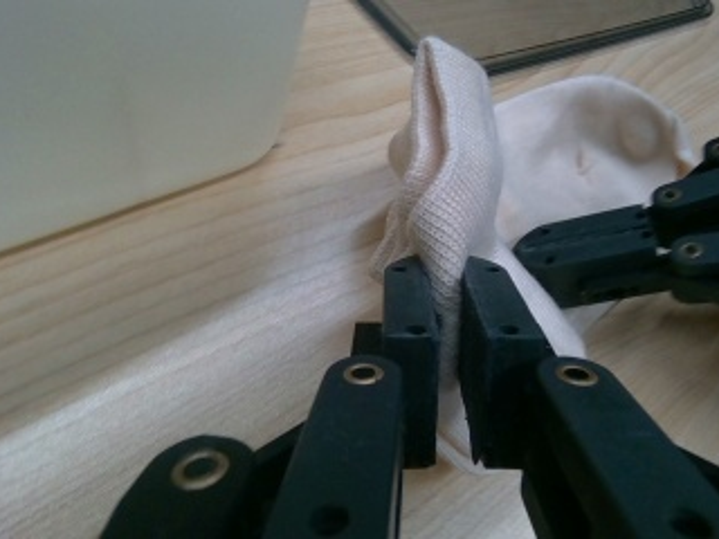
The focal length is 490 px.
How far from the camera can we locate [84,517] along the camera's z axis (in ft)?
0.34

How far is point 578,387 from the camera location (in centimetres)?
6.4

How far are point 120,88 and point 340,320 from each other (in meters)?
0.08

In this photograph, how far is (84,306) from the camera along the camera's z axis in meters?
0.12

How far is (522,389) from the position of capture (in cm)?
7.3

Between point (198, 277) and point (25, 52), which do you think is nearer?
point (25, 52)

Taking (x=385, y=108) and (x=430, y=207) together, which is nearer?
(x=430, y=207)

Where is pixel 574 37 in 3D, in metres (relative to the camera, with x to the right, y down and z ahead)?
(0.122, -0.133, 0.268)

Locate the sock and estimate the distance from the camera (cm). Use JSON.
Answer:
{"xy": [578, 158], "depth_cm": 19.1}

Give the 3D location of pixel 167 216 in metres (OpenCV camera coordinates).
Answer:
(-0.055, -0.015, 0.144)

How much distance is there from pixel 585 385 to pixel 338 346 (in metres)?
0.08

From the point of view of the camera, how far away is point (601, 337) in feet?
0.52

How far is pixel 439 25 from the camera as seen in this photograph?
23.6 cm

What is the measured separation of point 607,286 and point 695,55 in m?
0.28

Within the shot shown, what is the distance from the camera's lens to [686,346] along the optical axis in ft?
0.55

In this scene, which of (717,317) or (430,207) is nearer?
(430,207)

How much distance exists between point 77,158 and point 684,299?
15.8 cm

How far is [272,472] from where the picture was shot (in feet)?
0.21
